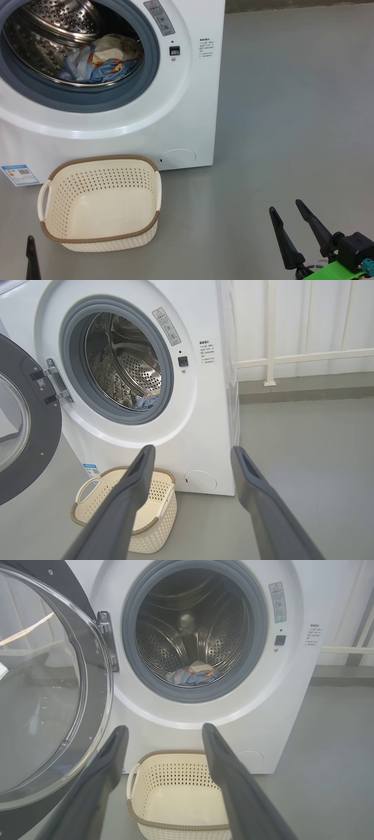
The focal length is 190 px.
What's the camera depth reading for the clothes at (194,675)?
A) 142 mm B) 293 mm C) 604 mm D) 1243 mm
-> C) 604 mm
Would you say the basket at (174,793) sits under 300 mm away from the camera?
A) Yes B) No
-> B) No
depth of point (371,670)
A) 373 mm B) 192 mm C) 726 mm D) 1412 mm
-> D) 1412 mm
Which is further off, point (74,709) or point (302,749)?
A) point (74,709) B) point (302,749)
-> B) point (302,749)
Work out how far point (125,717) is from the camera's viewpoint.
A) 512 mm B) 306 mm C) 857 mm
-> A) 512 mm
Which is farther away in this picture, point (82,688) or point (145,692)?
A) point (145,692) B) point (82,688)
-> A) point (145,692)
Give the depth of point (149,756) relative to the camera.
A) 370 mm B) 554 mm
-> B) 554 mm
